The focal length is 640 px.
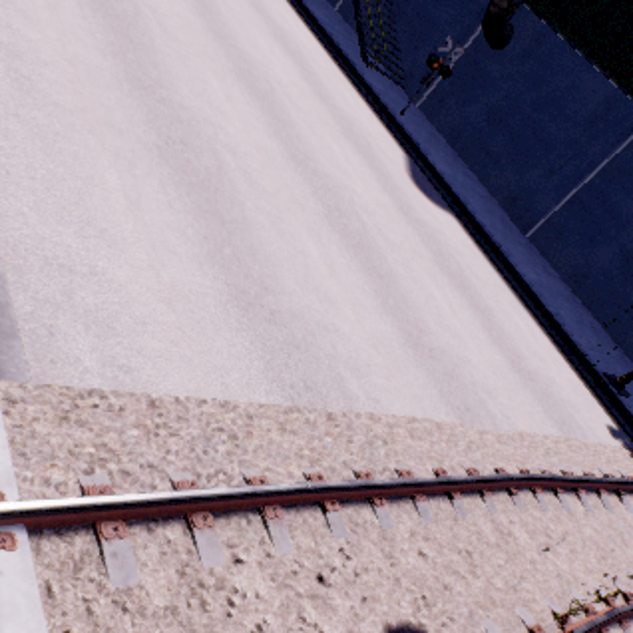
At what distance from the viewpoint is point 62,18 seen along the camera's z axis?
10.9 m

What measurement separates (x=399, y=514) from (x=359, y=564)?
115cm

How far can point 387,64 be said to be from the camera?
29.8 m

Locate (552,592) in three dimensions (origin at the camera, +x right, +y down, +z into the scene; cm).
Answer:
(296, 351, 784)

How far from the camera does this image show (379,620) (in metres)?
5.43

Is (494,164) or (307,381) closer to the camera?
(307,381)

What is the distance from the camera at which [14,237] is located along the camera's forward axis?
245 inches

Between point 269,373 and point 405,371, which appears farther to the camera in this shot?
point 405,371

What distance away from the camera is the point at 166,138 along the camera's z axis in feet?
33.7

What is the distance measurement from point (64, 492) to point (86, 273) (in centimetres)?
292

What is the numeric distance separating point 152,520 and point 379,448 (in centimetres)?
362

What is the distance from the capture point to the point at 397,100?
1022 inches

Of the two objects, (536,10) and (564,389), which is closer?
(564,389)

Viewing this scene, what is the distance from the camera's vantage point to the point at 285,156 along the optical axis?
530 inches

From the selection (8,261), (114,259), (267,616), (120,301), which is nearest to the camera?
(267,616)

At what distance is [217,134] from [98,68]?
2.26 meters

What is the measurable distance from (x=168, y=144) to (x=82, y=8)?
3703mm

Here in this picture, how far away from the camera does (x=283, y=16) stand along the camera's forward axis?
2414 centimetres

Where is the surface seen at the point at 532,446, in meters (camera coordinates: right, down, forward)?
(3.67, 2.30, 11.00)

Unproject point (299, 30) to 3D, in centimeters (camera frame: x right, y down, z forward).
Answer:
(-72, -986, 2429)

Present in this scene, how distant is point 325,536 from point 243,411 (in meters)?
1.54

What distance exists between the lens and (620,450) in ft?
46.0

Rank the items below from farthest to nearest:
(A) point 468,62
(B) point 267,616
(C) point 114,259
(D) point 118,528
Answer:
(A) point 468,62 → (C) point 114,259 → (B) point 267,616 → (D) point 118,528
